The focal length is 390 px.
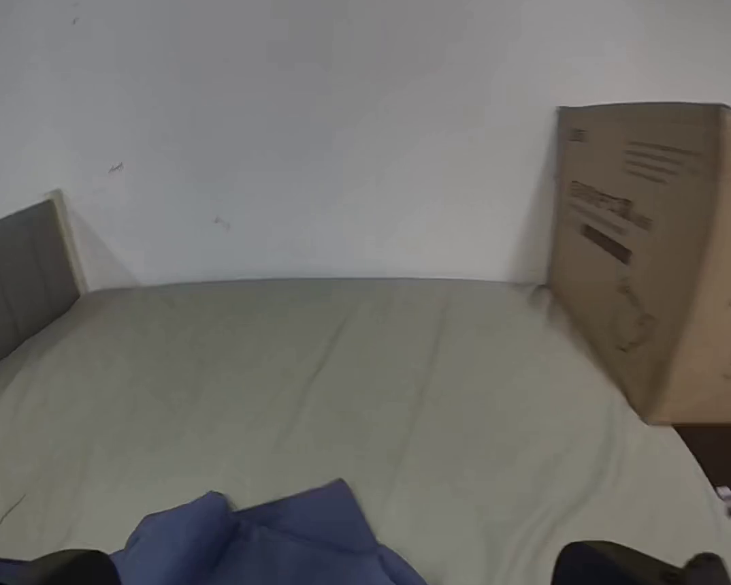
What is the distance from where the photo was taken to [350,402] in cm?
55.8

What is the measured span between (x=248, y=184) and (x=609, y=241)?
0.89 m

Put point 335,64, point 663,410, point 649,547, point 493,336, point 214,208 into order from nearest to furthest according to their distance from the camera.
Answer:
1. point 649,547
2. point 663,410
3. point 493,336
4. point 335,64
5. point 214,208

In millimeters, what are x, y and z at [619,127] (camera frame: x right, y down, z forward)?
(485, -338, 617)

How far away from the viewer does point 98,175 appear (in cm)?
101.4

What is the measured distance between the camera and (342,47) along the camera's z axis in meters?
0.87

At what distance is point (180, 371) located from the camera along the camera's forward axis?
0.64 metres

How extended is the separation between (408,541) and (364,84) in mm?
966

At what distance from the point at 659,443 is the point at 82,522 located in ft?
2.69

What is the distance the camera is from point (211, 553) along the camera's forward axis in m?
0.30

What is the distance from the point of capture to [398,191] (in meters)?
1.01

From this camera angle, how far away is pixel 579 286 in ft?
2.71

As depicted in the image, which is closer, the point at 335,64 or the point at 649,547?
the point at 649,547

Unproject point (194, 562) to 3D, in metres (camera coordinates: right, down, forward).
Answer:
(-0.166, 0.257, 0.287)

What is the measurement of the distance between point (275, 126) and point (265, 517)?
3.012 ft

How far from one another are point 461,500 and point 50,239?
4.376 ft

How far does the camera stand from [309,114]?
0.94 metres

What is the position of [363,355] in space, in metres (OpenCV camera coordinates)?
(-0.004, 0.111, 0.686)

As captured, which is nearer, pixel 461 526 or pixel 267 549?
pixel 267 549

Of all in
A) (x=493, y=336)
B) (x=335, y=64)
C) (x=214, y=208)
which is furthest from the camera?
(x=214, y=208)

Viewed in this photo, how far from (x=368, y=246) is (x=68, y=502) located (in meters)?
0.91

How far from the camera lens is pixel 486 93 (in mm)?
890
